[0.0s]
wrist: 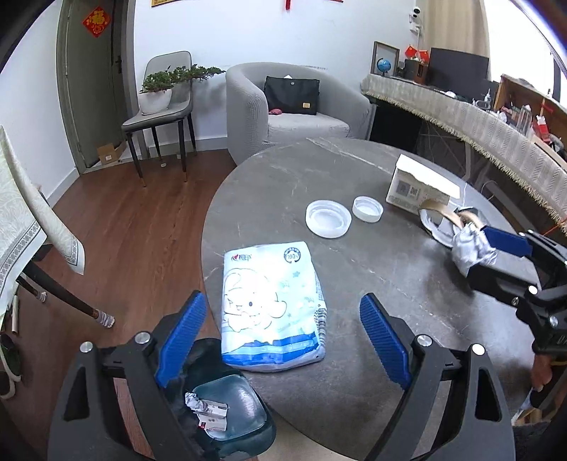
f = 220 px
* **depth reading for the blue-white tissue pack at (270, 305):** 11.3 centimetres
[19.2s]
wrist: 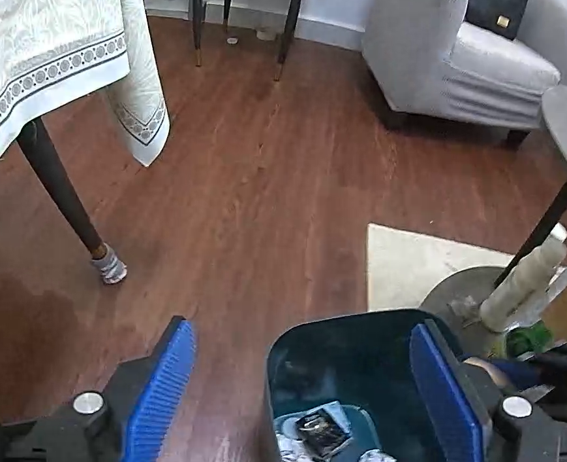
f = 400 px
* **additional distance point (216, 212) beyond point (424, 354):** 77.8 centimetres
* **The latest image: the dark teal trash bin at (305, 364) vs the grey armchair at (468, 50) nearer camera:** the dark teal trash bin
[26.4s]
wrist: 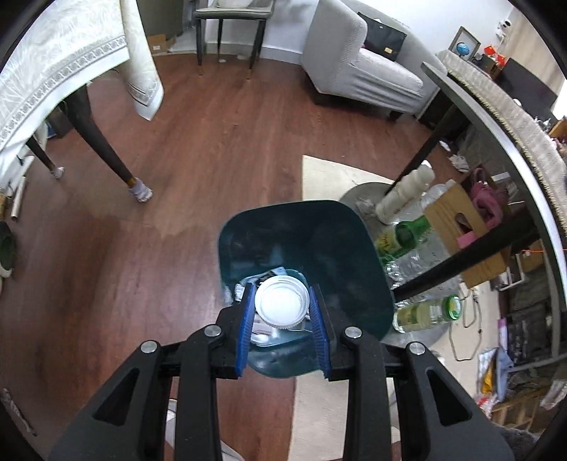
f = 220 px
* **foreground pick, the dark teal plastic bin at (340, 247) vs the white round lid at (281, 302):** the white round lid
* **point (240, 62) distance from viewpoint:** 112.6 centimetres
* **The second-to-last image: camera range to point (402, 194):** 102.3 centimetres
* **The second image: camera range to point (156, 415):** 9.2 centimetres
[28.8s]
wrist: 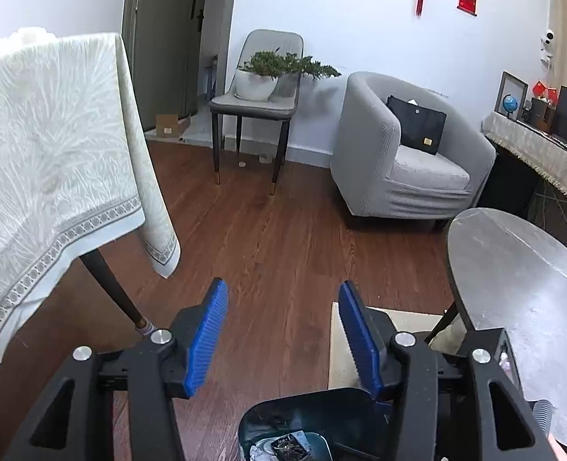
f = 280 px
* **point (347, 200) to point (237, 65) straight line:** 105.7 centimetres
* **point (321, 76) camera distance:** 125.3 centimetres
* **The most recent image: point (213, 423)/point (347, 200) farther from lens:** point (347, 200)
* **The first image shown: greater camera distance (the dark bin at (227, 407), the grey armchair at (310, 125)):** the grey armchair
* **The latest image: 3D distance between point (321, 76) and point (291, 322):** 117.7 centimetres
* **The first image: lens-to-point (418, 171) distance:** 17.3 centimetres
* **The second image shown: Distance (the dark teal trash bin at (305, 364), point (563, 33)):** 134.8 centimetres
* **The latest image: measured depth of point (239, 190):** 137.4 centimetres
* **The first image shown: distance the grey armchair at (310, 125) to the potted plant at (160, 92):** 87.5 centimetres
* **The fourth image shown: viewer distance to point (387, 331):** 8.8 centimetres
